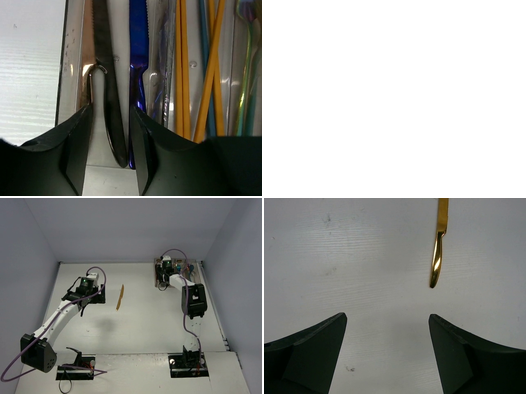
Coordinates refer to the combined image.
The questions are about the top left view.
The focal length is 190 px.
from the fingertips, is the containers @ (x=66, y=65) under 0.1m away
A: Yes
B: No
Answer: A
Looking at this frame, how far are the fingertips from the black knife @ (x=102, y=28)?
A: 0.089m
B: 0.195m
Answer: A
